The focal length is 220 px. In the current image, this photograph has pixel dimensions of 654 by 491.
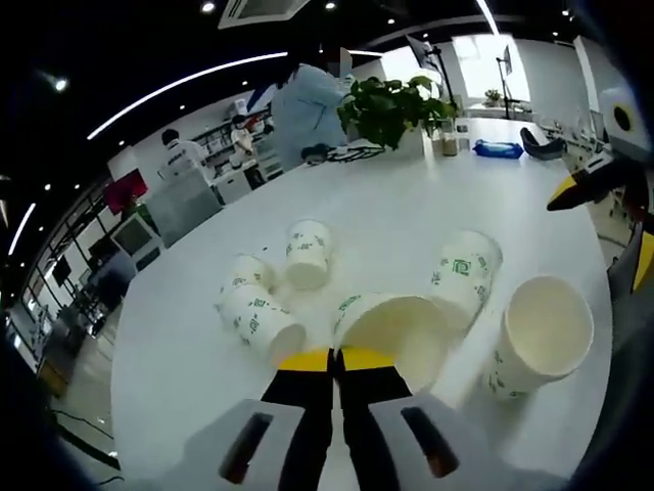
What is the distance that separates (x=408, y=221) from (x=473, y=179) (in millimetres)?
240

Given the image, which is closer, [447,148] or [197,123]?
[447,148]

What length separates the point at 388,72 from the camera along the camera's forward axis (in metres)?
4.242

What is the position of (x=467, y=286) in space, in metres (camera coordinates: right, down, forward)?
(0.119, 0.037, 0.161)

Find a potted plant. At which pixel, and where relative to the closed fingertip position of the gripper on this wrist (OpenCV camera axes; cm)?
(393,107), offset (18.0, -44.4, 38.8)

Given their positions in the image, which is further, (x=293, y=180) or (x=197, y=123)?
(x=197, y=123)

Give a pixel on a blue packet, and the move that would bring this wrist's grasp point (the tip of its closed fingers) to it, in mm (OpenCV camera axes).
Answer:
[499, 149], offset (523, -347, 350)

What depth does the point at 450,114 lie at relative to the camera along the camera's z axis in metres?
0.531

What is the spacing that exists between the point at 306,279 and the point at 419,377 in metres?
0.201

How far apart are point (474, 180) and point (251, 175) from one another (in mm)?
2871

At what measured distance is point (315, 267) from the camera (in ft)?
0.883

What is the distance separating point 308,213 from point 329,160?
1.794 ft

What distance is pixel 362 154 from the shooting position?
34.13 inches

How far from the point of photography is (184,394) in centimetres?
18.6

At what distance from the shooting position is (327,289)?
0.287 metres

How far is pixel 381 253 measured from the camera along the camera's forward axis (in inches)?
12.36

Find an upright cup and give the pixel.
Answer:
(536,338)

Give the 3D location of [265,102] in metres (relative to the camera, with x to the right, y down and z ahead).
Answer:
(-1.857, -3.925, 4.828)

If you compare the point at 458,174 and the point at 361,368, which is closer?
the point at 361,368

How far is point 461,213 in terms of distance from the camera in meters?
0.329

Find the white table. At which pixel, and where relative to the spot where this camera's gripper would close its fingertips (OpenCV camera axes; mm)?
(409, 205), offset (155, -129, 281)
